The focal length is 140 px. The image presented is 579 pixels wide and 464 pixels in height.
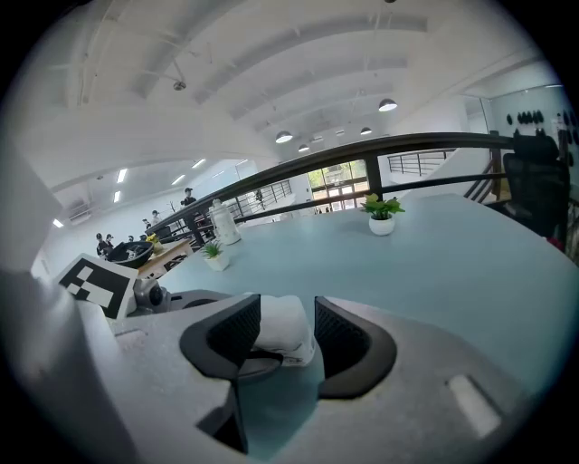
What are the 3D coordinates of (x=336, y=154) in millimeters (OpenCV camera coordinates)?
(214, -331, 545)

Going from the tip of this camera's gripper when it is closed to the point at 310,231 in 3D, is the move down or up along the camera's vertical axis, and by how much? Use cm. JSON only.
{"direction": "up", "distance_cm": 4.6}

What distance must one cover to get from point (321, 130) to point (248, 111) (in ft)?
10.002

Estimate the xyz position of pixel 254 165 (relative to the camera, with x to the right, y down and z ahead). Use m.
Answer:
(-1.284, -2.481, 4.974)

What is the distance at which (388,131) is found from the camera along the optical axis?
4086 millimetres

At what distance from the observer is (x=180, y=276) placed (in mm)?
391

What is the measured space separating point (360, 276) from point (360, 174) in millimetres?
6665

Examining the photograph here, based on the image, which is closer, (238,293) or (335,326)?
(335,326)

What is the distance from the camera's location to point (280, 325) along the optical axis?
4.13 inches

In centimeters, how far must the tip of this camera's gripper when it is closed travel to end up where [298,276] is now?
15.9

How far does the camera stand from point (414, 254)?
20.1cm

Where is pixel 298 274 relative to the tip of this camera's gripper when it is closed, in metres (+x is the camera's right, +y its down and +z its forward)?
(0.029, 0.036, 0.159)

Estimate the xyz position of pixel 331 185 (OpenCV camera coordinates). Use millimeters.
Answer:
(2003, -2012, 5959)

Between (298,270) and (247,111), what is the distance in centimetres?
504.0

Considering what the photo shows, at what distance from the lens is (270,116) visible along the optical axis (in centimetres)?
386.4

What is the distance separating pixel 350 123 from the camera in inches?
176.13

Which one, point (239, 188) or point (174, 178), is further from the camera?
point (174, 178)

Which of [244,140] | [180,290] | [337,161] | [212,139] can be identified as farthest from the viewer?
[244,140]

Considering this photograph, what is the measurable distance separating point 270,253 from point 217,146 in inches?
170.43

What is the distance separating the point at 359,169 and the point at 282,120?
383.4cm

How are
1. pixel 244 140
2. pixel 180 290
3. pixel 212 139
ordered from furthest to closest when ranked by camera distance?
1. pixel 244 140
2. pixel 212 139
3. pixel 180 290

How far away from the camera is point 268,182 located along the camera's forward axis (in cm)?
71.8

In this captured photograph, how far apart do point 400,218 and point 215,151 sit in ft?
14.411

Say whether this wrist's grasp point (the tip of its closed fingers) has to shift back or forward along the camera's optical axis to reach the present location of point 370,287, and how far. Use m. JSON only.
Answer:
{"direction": "forward", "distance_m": 0.074}

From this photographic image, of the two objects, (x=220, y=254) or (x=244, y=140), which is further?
(x=244, y=140)

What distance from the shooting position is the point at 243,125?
4.062 metres

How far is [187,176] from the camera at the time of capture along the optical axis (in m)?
5.060
